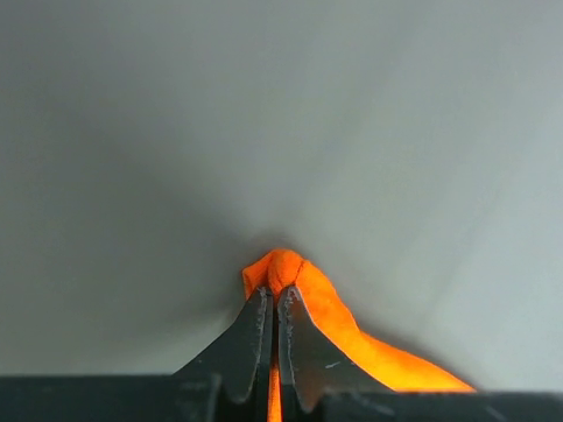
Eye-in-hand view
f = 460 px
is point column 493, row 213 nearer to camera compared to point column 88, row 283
No
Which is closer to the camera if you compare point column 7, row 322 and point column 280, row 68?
Point column 7, row 322
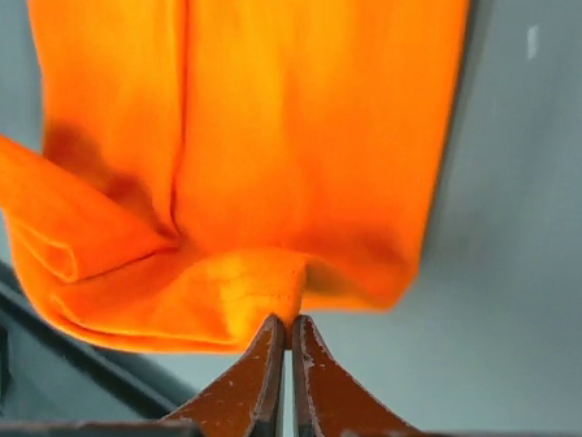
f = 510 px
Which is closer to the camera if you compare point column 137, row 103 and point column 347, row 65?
Point column 347, row 65
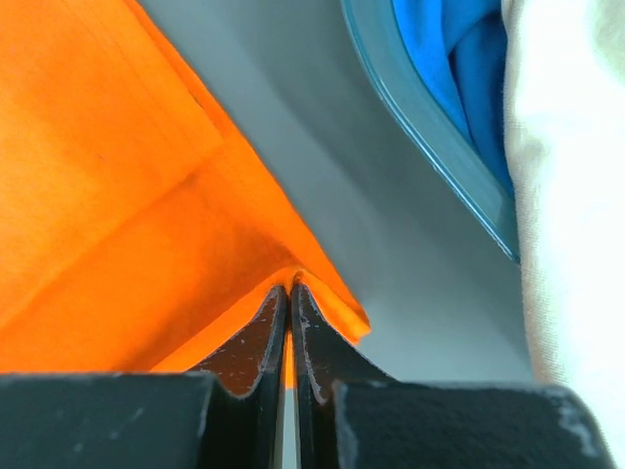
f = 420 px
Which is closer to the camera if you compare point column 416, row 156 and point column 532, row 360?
Point column 532, row 360
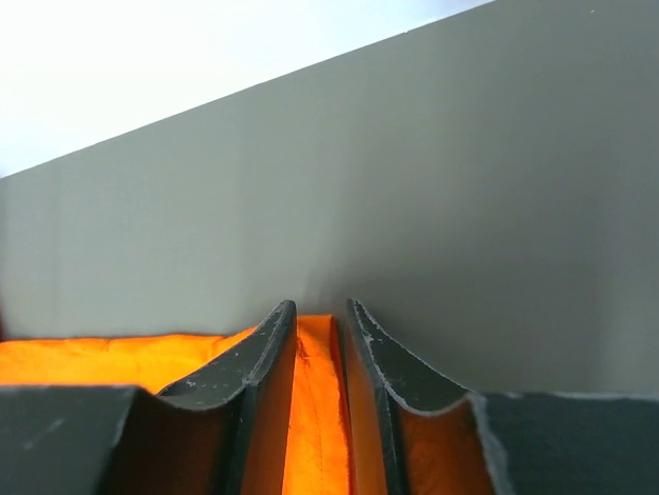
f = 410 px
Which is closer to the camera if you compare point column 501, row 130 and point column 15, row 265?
Point column 501, row 130
